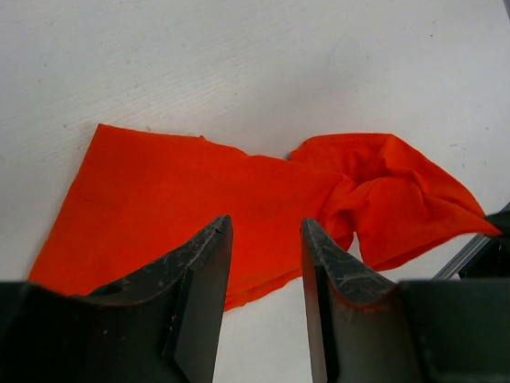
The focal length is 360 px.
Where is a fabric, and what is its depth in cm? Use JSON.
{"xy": [147, 190], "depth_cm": 30.7}
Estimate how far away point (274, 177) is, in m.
0.352
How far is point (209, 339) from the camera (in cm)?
11.1
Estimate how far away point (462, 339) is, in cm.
3.1
